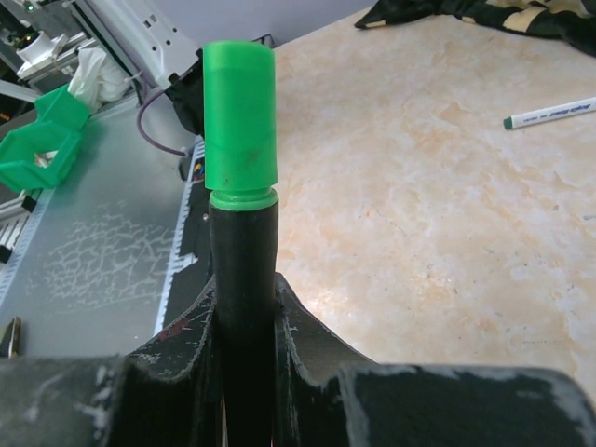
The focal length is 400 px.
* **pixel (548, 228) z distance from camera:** 15 inches
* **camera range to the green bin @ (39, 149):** 33 inches
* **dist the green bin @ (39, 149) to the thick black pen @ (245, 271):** 37 inches
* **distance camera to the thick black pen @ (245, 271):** 4 inches
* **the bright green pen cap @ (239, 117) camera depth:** 3 inches
